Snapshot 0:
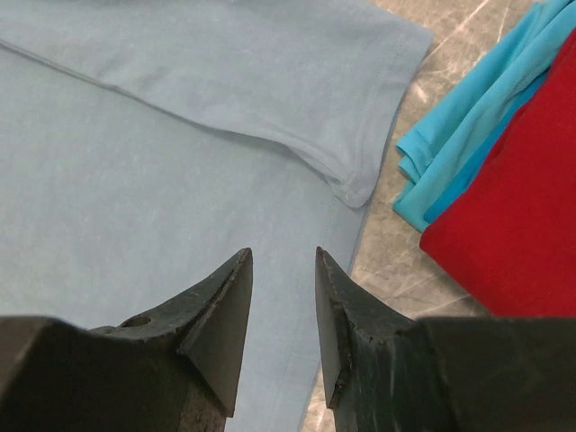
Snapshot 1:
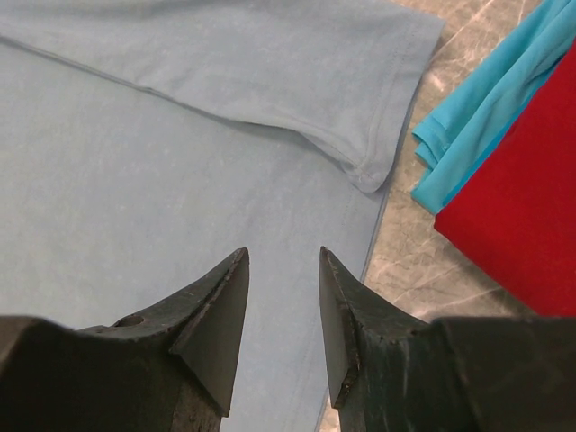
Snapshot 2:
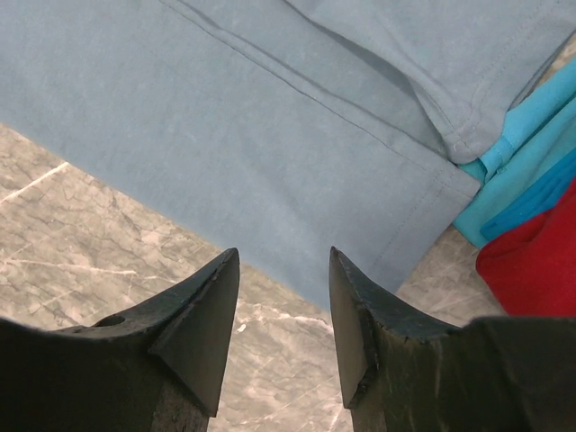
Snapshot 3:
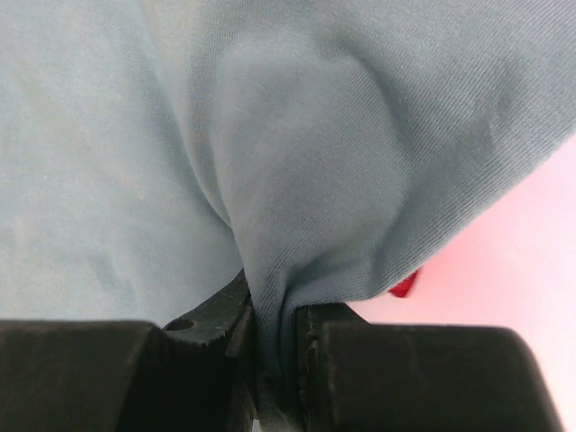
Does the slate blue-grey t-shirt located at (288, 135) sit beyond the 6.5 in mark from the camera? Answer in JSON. {"estimate": false}
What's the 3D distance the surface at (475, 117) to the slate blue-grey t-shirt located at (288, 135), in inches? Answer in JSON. {"estimate_in": 2.0}
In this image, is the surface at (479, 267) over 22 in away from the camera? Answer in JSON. {"estimate": false}
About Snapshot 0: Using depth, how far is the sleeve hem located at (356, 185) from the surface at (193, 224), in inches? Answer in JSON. {"estimate_in": 4.5}
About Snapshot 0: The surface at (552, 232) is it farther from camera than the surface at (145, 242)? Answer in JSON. {"estimate": false}
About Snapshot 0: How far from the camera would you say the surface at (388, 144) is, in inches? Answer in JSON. {"estimate_in": 10.2}
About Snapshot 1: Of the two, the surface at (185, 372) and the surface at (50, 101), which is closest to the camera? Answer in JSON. {"estimate": "surface at (185, 372)"}
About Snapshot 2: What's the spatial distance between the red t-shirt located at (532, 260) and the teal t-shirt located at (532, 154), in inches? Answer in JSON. {"estimate_in": 2.7}
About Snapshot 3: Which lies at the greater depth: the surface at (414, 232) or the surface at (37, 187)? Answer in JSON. {"estimate": "surface at (37, 187)"}
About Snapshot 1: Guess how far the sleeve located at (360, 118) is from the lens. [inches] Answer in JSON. {"estimate_in": 10.0}
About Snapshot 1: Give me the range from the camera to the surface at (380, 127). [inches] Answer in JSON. {"estimate_in": 9.9}
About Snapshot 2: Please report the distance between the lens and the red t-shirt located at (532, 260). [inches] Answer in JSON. {"estimate_in": 6.2}
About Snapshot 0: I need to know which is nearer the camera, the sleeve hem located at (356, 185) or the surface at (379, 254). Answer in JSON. {"estimate": "sleeve hem located at (356, 185)"}
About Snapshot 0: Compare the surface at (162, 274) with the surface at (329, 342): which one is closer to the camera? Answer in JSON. {"estimate": "surface at (329, 342)"}
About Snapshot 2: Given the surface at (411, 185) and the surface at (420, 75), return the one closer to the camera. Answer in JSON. {"estimate": "surface at (420, 75)"}
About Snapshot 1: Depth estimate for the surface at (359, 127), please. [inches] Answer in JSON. {"estimate_in": 9.8}
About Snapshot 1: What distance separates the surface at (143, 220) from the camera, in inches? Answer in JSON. {"estimate_in": 10.4}
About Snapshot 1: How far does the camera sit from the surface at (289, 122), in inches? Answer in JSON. {"estimate_in": 9.4}
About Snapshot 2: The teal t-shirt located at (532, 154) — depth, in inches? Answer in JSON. {"estimate_in": 7.6}
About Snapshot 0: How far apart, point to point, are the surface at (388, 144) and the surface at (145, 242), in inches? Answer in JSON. {"estimate_in": 7.3}
